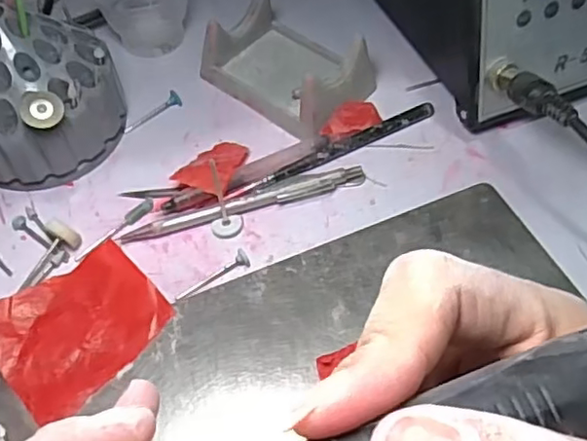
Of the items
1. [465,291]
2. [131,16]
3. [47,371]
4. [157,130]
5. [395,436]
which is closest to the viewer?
[395,436]

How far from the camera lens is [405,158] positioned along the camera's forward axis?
0.37 metres

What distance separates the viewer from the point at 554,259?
1.067ft

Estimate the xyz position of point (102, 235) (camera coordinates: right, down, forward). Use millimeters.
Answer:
(-107, 8, 343)

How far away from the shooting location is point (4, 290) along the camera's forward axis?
1.062ft

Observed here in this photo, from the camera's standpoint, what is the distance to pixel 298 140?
1.229 ft

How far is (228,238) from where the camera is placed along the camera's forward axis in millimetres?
340

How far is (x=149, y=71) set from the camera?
42.1 centimetres

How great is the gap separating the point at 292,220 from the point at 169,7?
19.4 cm

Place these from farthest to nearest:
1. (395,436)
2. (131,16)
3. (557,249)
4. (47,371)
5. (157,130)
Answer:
1. (131,16)
2. (157,130)
3. (557,249)
4. (47,371)
5. (395,436)

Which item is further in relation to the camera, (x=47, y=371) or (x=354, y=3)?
(x=354, y=3)

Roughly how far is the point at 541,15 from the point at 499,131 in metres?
0.07

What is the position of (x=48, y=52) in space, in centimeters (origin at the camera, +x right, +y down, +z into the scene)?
(-13.4, -9.2, 33.3)

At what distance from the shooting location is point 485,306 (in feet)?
0.45

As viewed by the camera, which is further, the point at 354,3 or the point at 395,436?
the point at 354,3

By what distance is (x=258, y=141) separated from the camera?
379 mm

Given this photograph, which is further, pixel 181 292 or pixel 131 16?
pixel 131 16

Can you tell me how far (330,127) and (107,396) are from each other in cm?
19.3

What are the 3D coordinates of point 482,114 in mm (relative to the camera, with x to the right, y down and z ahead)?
(108, -61, 360)

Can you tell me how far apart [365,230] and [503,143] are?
0.10 m

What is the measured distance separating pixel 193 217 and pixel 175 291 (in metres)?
0.04

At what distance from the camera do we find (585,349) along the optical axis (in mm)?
125

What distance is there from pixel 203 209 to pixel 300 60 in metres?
0.13
